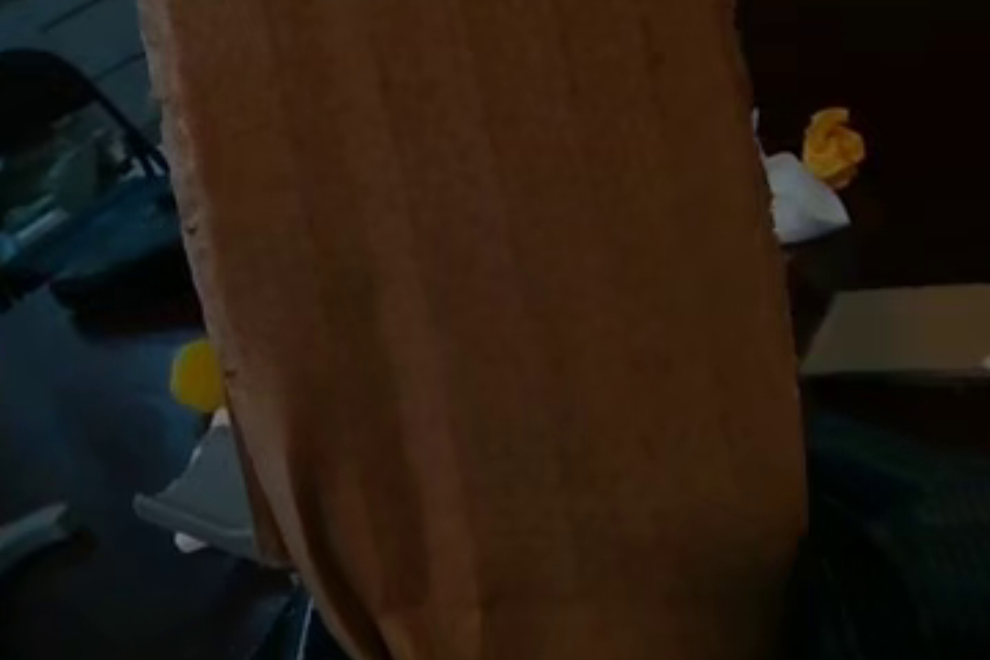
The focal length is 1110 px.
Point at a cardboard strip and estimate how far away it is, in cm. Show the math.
Location: (460, 331)
Edge pixels: (231, 389), (782, 284)
Apparent size = sqrt((782 - 231)**2 + (389 - 284)**2) = 561 px
Real size ~ 3.9 cm
Depth = focal length * real size / apparent size = 1110 * 3.9 / 561 = 7.7 cm
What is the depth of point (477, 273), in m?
0.074
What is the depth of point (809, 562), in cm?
8.0
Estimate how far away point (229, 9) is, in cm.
7.2
